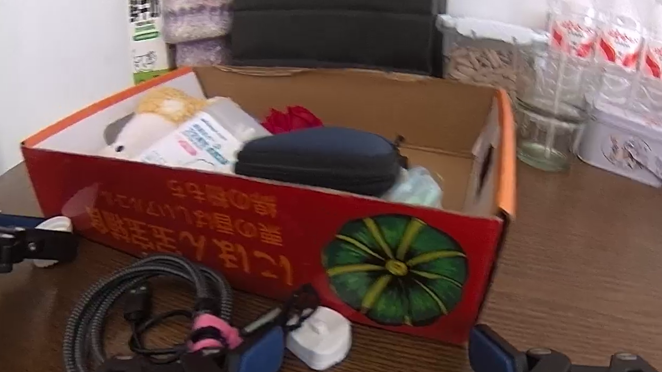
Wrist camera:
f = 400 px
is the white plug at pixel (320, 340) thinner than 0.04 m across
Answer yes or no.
Yes
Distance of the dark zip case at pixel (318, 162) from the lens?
6.1 in
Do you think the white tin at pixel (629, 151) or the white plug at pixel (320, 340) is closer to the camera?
The white plug
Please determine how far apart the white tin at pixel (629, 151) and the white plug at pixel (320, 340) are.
14.4 in
